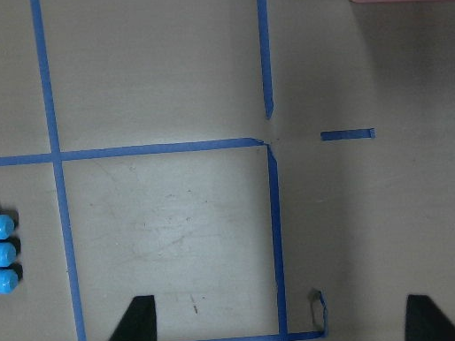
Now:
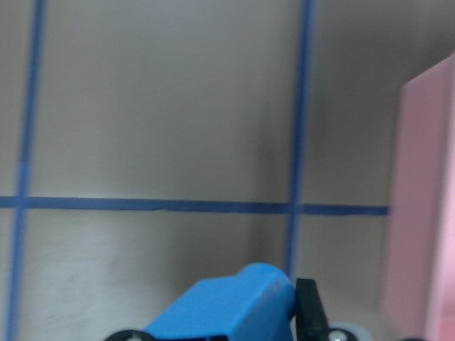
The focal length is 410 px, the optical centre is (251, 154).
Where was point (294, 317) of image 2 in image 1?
on the gripper
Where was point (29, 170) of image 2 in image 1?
out of view
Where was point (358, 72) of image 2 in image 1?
out of view
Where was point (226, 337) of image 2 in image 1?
on the gripper
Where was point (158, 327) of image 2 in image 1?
moved
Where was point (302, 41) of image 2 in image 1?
out of view
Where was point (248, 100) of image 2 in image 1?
out of view
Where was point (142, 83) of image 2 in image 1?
out of view
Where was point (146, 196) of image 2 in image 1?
out of view
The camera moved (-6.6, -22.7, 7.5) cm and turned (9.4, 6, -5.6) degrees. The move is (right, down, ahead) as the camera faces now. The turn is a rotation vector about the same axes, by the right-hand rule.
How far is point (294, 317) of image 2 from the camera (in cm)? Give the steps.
Match in image 1: it moves with the camera, so can't triangulate
Depth by eye ≈ 14.4 cm
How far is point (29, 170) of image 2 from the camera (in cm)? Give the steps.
Match in image 1: out of view, so can't triangulate
Depth by eye ≈ 35.9 cm
